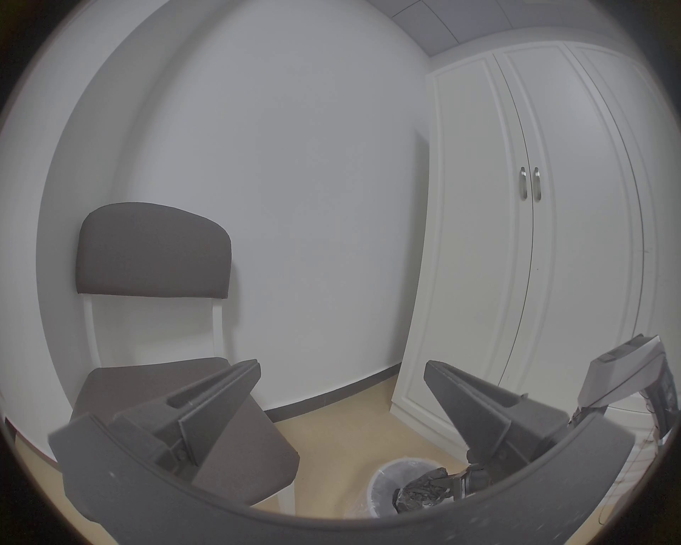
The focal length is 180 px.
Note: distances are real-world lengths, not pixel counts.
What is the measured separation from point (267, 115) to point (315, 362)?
3.138ft

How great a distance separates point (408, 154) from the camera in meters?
0.920

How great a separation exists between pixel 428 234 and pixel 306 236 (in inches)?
18.68

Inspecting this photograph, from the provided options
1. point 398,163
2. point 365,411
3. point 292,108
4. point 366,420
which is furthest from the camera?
point 398,163

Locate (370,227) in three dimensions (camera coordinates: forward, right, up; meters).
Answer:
(0.811, 0.132, 0.209)

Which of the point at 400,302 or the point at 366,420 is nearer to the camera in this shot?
the point at 366,420

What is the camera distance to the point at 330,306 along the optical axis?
0.736 metres

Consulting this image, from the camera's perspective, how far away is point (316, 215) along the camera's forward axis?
0.647 m

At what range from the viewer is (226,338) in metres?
0.511

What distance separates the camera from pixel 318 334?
722 mm

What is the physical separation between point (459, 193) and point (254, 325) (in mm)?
872

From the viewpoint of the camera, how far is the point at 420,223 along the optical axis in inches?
41.33

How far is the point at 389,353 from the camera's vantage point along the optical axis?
104.5 cm

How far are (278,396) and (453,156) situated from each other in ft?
3.937

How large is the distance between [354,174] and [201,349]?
856 mm

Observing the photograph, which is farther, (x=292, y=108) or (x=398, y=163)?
(x=398, y=163)

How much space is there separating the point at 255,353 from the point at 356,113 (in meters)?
1.085

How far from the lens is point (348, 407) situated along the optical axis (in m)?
0.807

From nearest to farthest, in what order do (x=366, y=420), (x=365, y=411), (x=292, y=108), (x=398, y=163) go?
1. (x=292, y=108)
2. (x=366, y=420)
3. (x=365, y=411)
4. (x=398, y=163)

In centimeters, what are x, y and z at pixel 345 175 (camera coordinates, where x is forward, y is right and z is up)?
(69.5, 1.8, 40.1)

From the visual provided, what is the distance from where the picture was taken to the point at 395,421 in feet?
2.367

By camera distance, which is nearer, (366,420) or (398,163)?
(366,420)

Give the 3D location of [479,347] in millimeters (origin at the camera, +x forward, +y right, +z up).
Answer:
(500, 463, -249)
